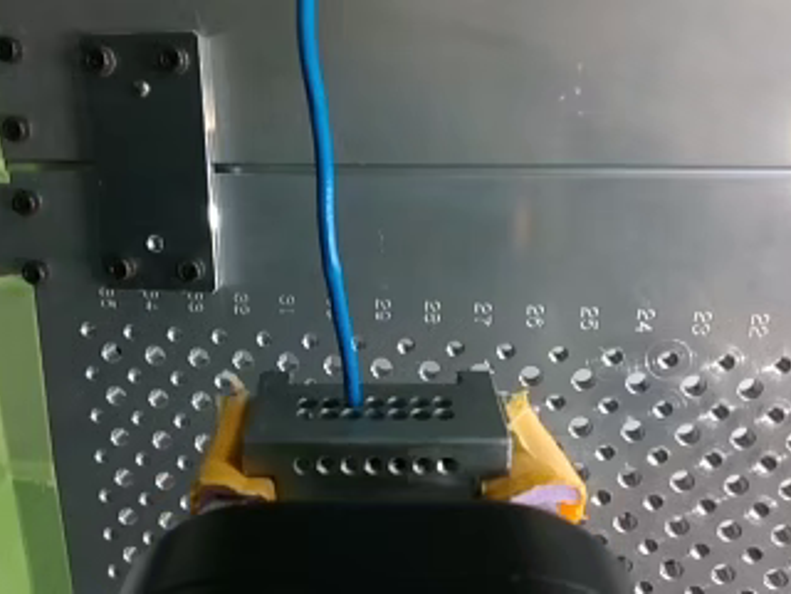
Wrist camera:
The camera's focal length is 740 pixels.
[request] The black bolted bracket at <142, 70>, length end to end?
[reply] 0.098 m
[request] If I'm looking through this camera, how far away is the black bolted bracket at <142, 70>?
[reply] 0.287 m
